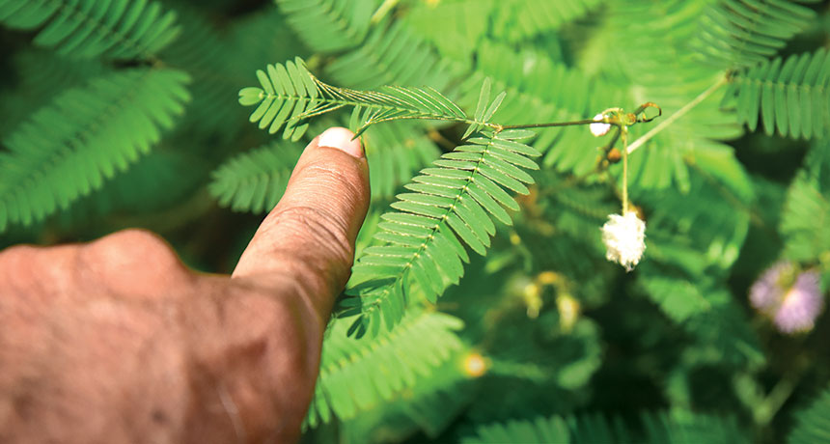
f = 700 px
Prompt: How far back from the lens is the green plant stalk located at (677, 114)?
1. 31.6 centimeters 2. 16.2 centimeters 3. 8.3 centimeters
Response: 2

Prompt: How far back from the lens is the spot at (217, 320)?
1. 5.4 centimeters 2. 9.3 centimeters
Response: 2

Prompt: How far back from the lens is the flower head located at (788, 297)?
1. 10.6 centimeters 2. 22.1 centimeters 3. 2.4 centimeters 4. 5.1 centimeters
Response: 2

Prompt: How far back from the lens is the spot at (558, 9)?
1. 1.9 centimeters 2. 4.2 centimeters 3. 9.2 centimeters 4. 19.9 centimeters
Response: 4

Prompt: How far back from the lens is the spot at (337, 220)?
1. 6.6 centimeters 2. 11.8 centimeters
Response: 2

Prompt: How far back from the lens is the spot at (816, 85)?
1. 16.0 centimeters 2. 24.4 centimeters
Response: 1

